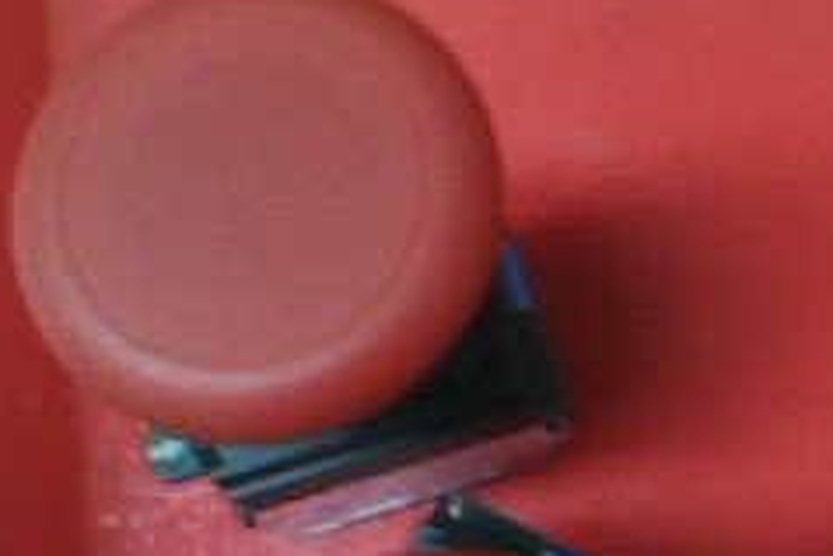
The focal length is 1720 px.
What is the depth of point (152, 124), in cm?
13.7
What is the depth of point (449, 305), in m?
0.13
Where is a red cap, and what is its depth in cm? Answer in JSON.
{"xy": [260, 187], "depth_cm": 13.6}
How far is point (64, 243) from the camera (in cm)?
13.5
